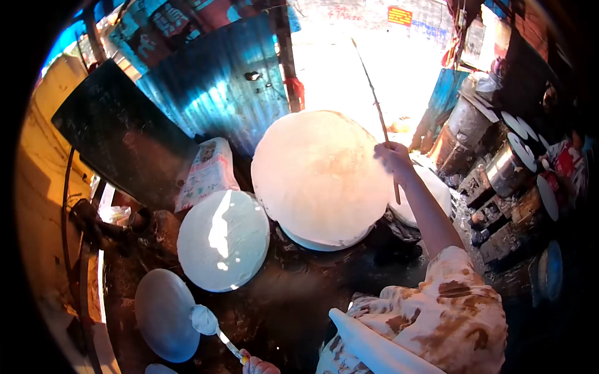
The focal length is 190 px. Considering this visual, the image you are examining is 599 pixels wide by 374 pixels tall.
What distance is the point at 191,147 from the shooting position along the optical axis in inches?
37.52

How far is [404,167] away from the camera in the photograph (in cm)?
38.4

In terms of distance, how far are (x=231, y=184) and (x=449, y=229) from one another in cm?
94.4

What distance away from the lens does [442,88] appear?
1123mm

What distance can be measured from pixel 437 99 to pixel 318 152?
1540 mm

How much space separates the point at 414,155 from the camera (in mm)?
1780

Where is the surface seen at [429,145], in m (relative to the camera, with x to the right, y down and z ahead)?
(1.308, -0.517, 1.707)

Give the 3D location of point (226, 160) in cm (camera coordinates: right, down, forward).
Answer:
(-47.9, -19.6, 105.9)

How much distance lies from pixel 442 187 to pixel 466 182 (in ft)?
3.152

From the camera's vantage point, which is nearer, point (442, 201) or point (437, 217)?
point (437, 217)

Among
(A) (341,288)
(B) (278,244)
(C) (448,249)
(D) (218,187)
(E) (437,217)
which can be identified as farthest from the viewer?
(A) (341,288)

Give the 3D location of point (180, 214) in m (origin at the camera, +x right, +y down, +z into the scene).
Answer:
(-0.677, 0.115, 0.852)

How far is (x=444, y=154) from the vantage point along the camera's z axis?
57.05 inches

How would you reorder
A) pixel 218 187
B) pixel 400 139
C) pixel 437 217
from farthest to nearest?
pixel 400 139 > pixel 218 187 > pixel 437 217

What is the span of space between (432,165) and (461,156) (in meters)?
0.354

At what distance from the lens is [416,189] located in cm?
36.7

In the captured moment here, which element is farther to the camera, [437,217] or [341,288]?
[341,288]

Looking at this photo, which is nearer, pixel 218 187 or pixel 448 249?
pixel 448 249

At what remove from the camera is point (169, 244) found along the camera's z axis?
2.297 feet

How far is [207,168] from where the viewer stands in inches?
37.81

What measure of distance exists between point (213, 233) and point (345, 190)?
463 mm

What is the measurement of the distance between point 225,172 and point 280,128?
2.047 feet

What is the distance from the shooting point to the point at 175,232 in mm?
777
